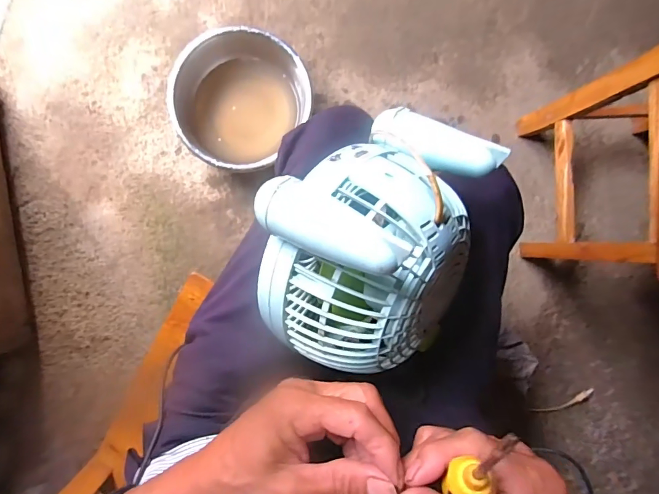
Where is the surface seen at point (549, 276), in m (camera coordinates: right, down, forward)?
(0.520, 0.070, 0.975)

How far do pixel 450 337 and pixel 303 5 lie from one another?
2.824 feet

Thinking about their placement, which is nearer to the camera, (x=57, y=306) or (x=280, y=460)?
(x=280, y=460)

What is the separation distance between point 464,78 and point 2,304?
3.748 ft

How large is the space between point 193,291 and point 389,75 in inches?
27.70

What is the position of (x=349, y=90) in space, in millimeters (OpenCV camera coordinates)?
(45, -369, 945)

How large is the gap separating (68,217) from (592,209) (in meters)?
1.230

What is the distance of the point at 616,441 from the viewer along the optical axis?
100.6 cm

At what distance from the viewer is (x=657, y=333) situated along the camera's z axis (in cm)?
94.6

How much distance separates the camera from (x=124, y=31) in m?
0.894

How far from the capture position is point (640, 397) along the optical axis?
993 millimetres

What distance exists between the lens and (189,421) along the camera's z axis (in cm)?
39.9

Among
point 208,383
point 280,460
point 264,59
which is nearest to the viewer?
point 280,460

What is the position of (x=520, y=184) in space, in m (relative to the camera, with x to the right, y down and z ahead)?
(0.465, -0.153, 1.000)

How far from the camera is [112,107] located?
90.1cm

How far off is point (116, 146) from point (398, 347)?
84.9 centimetres

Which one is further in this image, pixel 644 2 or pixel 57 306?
pixel 644 2

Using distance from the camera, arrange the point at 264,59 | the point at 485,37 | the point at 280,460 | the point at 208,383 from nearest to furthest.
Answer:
the point at 280,460 < the point at 208,383 < the point at 264,59 < the point at 485,37

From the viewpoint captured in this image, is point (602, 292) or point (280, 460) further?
point (602, 292)

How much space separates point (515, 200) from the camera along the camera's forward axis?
0.461 m

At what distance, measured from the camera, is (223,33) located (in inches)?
31.63

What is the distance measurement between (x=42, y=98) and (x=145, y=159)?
27.0 cm

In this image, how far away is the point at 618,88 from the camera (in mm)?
666
